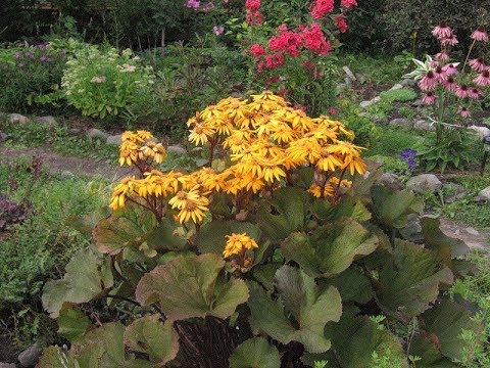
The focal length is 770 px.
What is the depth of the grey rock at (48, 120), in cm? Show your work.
Edge pixels: (35, 118), (57, 122)
Physical size ≈ 21.2 cm
Apparent size = √((57 - 35)² + (122 - 118)²) = 22 px
Depth = focal length × physical size / apparent size = 770 × 21.2 / 22 = 742.0 cm
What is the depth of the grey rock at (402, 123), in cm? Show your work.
Edge pixels: (389, 121), (412, 124)
Physical size ≈ 22.7 cm
Apparent size = √((412 - 389)² + (124 - 121)²) = 23 px
Depth = focal length × physical size / apparent size = 770 × 22.7 / 23 = 760.0 cm
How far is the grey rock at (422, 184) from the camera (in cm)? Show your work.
Edge pixels: (405, 186), (441, 181)
Physical size ≈ 27.1 cm
Apparent size = √((441 - 405)² + (186 - 181)²) = 36 px
Depth = focal length × physical size / apparent size = 770 × 27.1 / 36 = 579.6 cm
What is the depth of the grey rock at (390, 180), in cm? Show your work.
Edge pixels: (379, 177), (404, 186)
Physical size ≈ 19.6 cm
Apparent size = √((404 - 379)² + (186 - 177)²) = 27 px
Depth = focal length × physical size / apparent size = 770 × 19.6 / 27 = 559.0 cm
